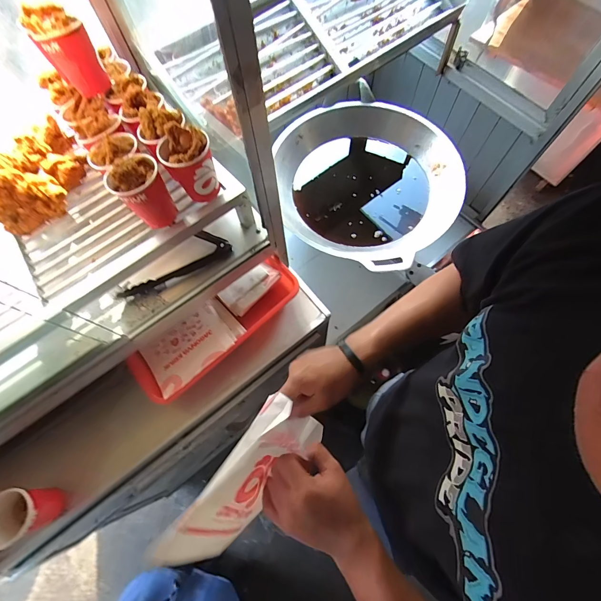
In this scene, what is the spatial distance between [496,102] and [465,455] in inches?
37.58

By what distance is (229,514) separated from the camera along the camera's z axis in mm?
420

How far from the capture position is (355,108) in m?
1.02

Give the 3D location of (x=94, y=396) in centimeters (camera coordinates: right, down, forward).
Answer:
(-41.2, 19.2, 64.8)

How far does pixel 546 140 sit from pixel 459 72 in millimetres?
304

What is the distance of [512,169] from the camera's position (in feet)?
3.26

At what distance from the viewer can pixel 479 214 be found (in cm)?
117.6

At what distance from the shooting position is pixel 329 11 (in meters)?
0.78

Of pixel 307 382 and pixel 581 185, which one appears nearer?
pixel 307 382

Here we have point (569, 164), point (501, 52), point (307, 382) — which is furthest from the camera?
point (569, 164)

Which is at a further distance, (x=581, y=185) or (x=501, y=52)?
(x=581, y=185)

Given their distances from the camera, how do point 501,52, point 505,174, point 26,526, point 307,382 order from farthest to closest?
point 501,52
point 505,174
point 26,526
point 307,382

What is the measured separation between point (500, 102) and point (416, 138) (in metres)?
0.23

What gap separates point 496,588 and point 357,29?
1.03 m

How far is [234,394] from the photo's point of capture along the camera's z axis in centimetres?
67.3

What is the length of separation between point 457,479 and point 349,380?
0.595 ft

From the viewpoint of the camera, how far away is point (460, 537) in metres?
0.26

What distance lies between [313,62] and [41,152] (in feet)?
1.98

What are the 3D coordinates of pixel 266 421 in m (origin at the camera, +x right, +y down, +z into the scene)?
(-0.042, 0.152, 0.408)

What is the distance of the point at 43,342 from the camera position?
54.9 centimetres

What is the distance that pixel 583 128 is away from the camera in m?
1.40

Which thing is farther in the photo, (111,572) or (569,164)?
(569,164)

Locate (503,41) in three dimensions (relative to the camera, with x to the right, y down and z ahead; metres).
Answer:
(0.750, -0.958, 1.202)
